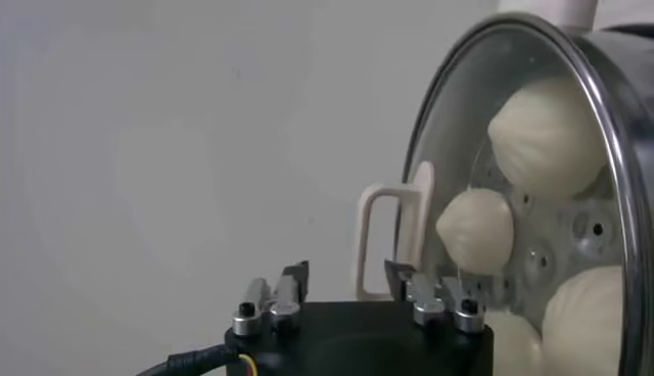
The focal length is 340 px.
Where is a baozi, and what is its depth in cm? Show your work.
Pixel: (475, 221)
Endpoints: (475, 189), (475, 273)
Size in the image = 273 - 189 = 84 px
Real size: about 7.0 cm
Distance = focal length * real size / size in the image = 340 * 7.0 / 84 = 28.3 cm
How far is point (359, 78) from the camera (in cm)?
52.7
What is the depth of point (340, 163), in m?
0.549
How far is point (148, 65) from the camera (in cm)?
53.1
